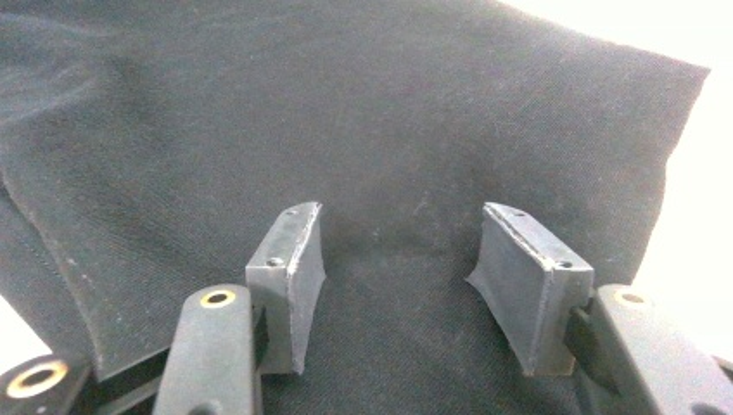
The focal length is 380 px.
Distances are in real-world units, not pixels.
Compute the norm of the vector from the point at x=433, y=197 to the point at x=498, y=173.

3.2 centimetres

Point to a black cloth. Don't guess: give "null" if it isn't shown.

x=346, y=113

